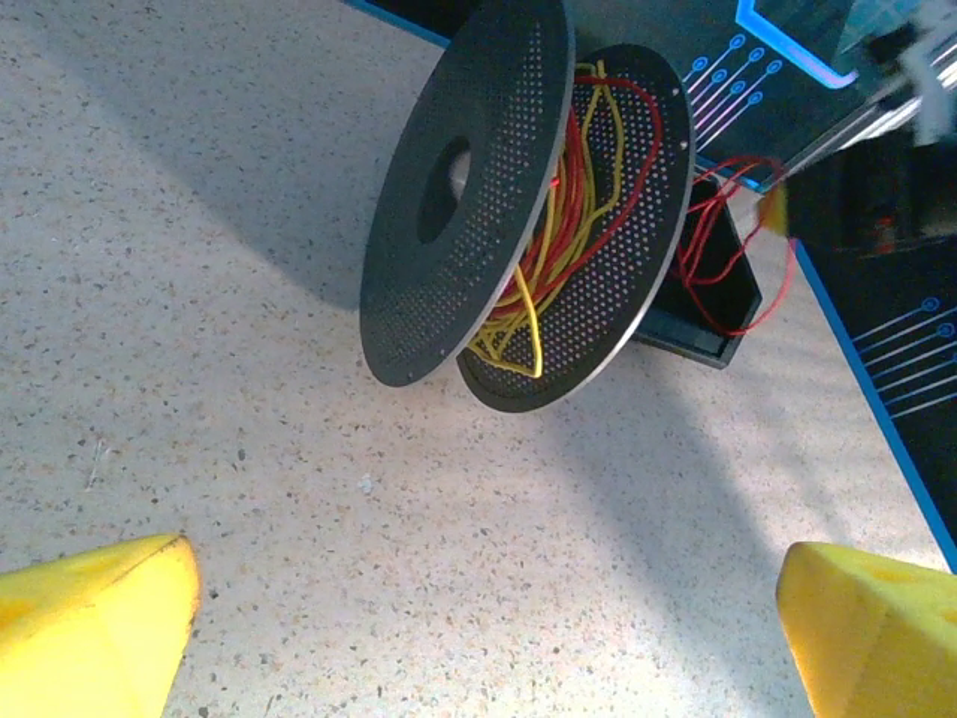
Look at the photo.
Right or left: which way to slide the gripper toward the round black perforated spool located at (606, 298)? Right
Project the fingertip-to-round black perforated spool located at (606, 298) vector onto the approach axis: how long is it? 16.8 cm
